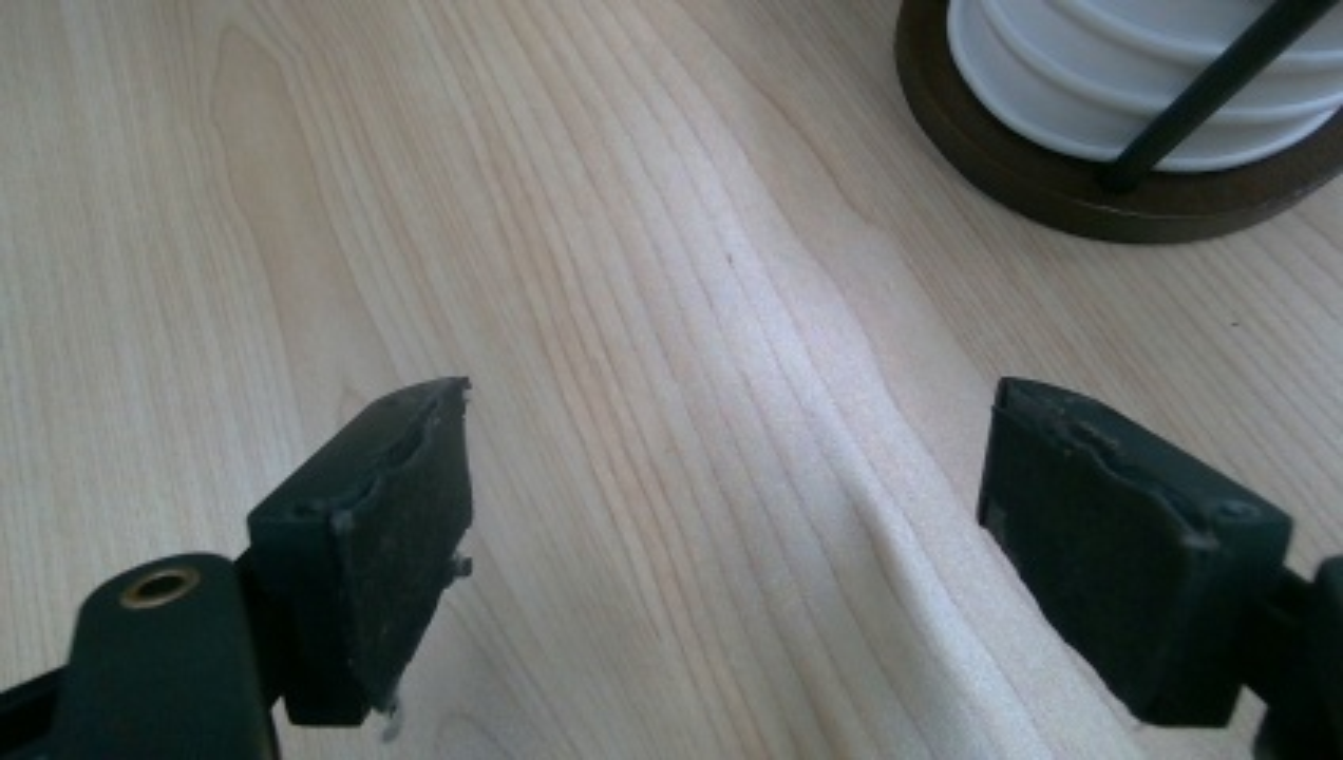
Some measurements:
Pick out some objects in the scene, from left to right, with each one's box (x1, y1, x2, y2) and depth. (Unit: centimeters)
dark brown wooden stand: [896, 0, 1343, 244], 15.0 cm
white ribbed cup: [947, 0, 1343, 171], 13.4 cm

